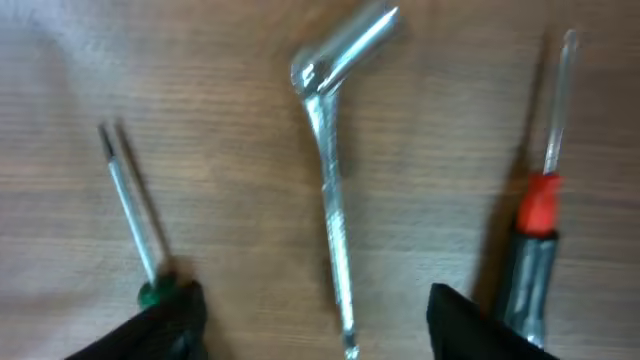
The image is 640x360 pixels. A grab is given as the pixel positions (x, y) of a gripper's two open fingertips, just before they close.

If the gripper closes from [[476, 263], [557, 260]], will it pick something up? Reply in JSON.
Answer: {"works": true}

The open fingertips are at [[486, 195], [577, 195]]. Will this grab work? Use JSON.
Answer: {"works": true}

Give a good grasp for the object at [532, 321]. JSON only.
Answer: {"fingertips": [[476, 255], [561, 246]]}

